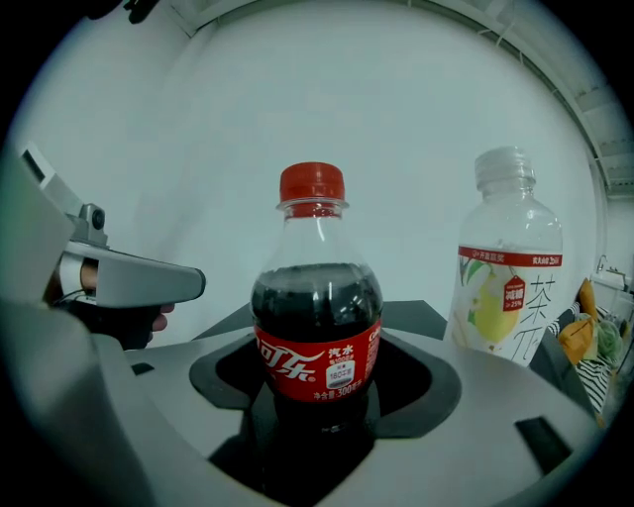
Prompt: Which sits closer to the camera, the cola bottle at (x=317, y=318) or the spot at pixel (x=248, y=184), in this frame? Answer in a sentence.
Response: The cola bottle at (x=317, y=318) is nearer.

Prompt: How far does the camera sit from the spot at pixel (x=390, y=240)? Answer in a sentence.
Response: The camera is 343 millimetres from the spot at pixel (x=390, y=240).

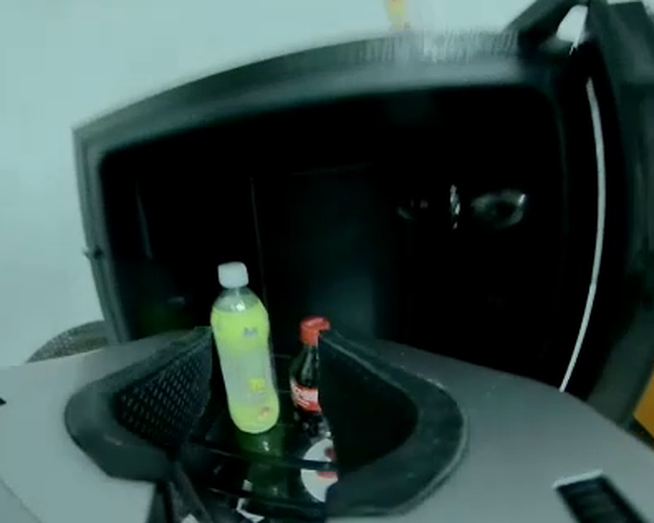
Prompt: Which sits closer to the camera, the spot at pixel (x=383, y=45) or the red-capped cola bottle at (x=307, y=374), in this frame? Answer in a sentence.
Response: The spot at pixel (x=383, y=45) is nearer.

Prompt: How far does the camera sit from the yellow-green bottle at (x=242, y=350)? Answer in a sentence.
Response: The camera is 269 millimetres from the yellow-green bottle at (x=242, y=350).

